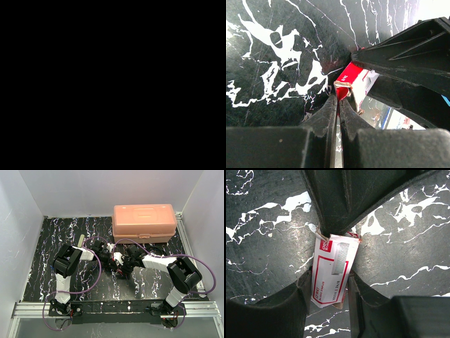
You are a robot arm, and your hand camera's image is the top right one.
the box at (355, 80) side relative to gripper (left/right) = right
